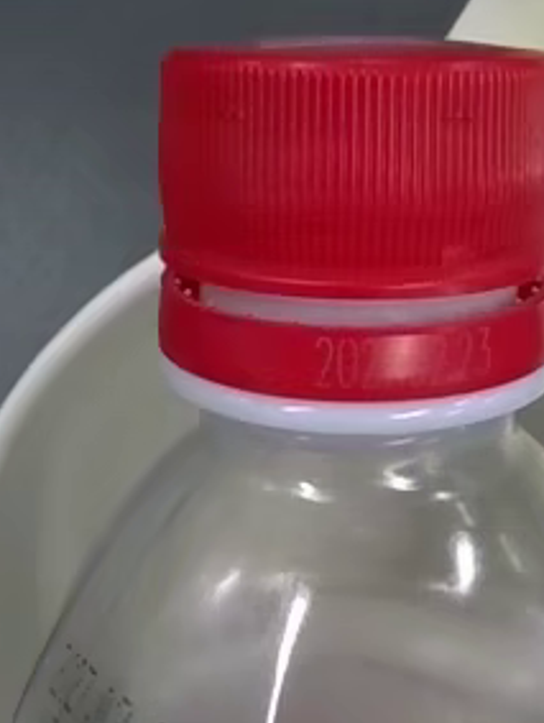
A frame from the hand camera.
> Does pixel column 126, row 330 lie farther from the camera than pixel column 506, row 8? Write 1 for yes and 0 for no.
0
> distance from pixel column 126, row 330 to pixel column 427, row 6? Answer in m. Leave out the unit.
1.08
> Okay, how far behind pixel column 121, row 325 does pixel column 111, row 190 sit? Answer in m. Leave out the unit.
1.00
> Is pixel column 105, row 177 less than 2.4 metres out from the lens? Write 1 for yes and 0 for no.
1
